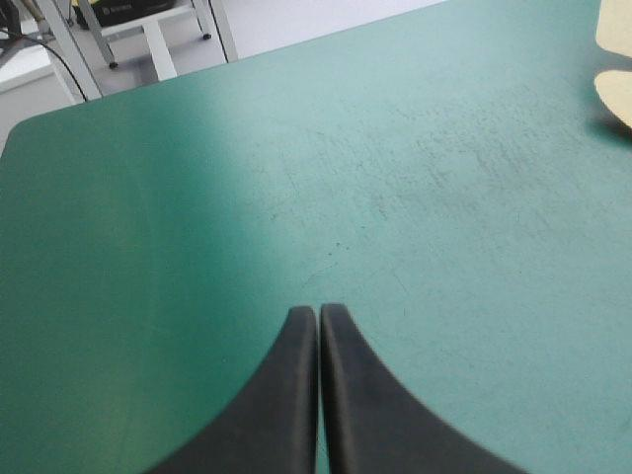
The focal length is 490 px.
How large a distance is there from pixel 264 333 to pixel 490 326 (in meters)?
0.168

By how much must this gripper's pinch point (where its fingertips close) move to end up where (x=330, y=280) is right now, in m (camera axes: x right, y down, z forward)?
(0.014, 0.026, 0.287)

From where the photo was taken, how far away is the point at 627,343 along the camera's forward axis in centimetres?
33.2

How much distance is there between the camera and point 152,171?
1.829 feet

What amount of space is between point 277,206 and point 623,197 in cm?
30.8

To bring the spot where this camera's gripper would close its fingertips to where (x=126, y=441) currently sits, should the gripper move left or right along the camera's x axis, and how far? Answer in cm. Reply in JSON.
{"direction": "left", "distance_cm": 12.7}

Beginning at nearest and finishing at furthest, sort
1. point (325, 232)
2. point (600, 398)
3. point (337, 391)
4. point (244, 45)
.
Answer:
point (337, 391)
point (600, 398)
point (325, 232)
point (244, 45)

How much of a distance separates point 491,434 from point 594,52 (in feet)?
1.645

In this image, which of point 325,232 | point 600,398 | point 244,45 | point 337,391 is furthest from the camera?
point 244,45

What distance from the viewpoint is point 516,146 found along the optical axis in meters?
0.495

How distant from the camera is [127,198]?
1.733 ft

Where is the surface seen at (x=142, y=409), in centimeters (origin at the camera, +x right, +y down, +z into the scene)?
(-12.0, 14.0, 34.9)

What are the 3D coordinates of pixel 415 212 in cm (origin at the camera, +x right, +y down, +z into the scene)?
(9.5, 0.0, 44.8)

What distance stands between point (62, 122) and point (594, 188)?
2.100 ft

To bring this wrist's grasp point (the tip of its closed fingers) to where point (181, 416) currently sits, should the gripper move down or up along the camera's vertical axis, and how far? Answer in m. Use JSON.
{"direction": "down", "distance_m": 0.110}

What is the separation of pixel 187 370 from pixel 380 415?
0.325 meters

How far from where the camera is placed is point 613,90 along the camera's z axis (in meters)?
0.490

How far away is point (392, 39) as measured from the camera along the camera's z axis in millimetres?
702

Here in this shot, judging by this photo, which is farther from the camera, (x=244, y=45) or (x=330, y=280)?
(x=244, y=45)

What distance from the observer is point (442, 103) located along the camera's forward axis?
0.569 meters

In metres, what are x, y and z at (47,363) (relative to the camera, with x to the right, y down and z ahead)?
(-0.209, 0.120, 0.390)

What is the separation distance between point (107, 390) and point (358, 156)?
31.9cm

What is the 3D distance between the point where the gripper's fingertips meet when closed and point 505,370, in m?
0.257

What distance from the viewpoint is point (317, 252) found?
0.431 m

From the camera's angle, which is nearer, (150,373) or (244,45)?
(150,373)

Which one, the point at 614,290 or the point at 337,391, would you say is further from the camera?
the point at 614,290

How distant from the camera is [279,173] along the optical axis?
52.1 centimetres
